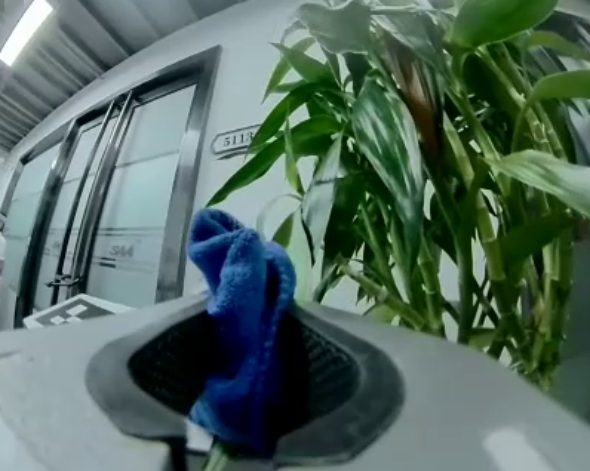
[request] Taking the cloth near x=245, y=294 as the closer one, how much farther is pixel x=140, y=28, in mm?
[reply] 1117 mm.
